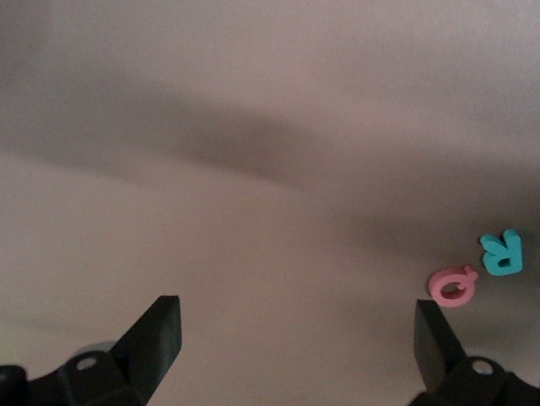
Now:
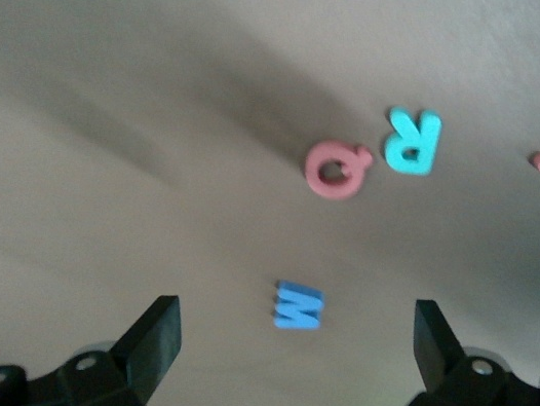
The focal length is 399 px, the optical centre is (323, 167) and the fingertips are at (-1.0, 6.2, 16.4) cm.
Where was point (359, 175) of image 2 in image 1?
[471, 286]
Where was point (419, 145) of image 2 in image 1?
[509, 256]
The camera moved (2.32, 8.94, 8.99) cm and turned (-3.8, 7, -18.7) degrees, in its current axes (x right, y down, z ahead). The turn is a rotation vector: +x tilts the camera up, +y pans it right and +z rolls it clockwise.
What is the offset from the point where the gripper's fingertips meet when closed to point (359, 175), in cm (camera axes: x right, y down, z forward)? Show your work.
In image 1: (471, 286)
Lens distortion: small
With the camera's turn undone = (471, 286) rotated by (3.8, -7, 18.7) degrees = (377, 286)
Parallax in y = 286 - 175 = 111 px
Pixels from centre = 286 - 167 = 119 px
Depth = (focal length * move down - pixels from centre * move ahead) / parallax = (399 * 8.94 - 119 * 8.99) / 111 = (3567.06 - 1069.81) / 111 = 2497.25 / 111 = 22.5 cm
Right of the camera = (x - centre x) * depth / focal length = (359 - 323) * 22.5 / 399 = 2.0 cm
Down from the camera = (y - centre y) * depth / focal length = (175 - 167) * 22.5 / 399 = 0.5 cm
Offset = (right, down, depth) - fingertips = (2.0, 0.5, 22.5) - (-1.0, 6.2, 16.4) = (3.0, -5.7, 6.1) cm
Between the fingers? no
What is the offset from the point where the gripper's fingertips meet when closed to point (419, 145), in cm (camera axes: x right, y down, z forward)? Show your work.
In image 1: (509, 256)
Lens distortion: small
With the camera's turn undone = (509, 256) rotated by (3.8, -7, 18.7) degrees = (420, 270)
Parallax in y = 270 - 145 = 125 px
Pixels from centre = 270 - 167 = 103 px
Depth = (focal length * move down - pixels from centre * move ahead) / parallax = (399 * 8.94 - 103 * 8.99) / 125 = (3567.06 - 925.97) / 125 = 2641.09 / 125 = 21.1 cm
Right of the camera = (x - centre x) * depth / focal length = (419 - 323) * 21.1 / 399 = 5.1 cm
Down from the camera = (y - centre y) * depth / focal length = (145 - 167) * 21.1 / 399 = -1.2 cm
Offset = (right, down, depth) - fingertips = (5.1, -1.2, 21.1) - (-1.0, 6.2, 16.4) = (6.1, -7.4, 4.7) cm
Between the fingers? no
